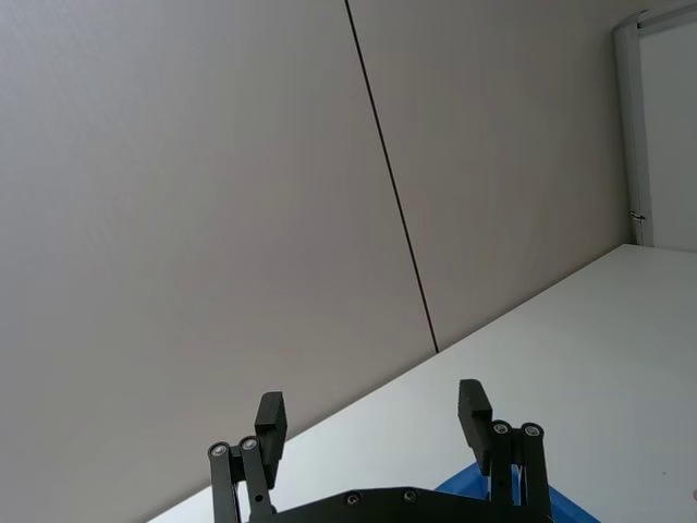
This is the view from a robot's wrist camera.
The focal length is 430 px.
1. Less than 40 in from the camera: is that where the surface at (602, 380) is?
yes
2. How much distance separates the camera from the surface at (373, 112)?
approx. 21 in
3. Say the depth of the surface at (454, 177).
approx. 23 in
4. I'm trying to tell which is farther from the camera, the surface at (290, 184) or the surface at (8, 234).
the surface at (290, 184)
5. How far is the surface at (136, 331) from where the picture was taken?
approx. 18 in
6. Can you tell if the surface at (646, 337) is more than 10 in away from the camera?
yes
